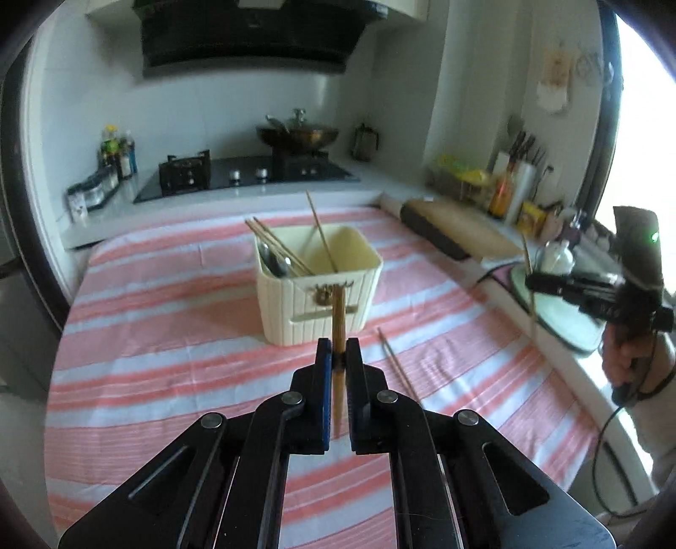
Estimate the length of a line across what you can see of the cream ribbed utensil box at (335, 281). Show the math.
Real size ≈ 15.6 cm
Opposite edges: (257, 289), (378, 277)
Size in pixels = sqrt((378 - 257)^2 + (289 - 277)^2) = 122 px
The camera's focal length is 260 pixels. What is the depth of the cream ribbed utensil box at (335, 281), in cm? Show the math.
Depth = focal length * real size / size in pixels = 260 * 15.6 / 122 = 33.2 cm
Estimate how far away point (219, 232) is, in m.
0.588
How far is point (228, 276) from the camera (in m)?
0.469
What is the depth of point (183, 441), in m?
0.057
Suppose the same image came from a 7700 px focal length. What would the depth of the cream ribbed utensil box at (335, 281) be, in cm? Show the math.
Depth = focal length * real size / size in pixels = 7700 * 15.6 / 122 = 984.6 cm
